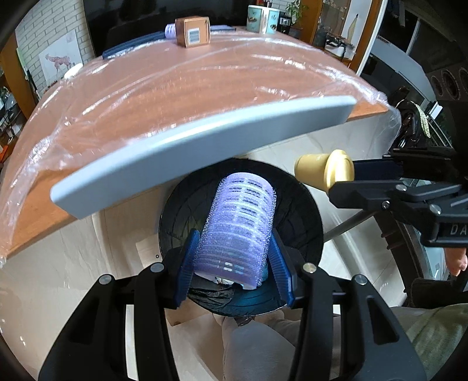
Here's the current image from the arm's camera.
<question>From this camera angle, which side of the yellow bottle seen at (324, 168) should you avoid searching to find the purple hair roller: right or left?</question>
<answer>Right.</answer>
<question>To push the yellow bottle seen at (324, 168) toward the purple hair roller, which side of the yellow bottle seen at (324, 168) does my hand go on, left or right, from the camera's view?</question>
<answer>Right.</answer>
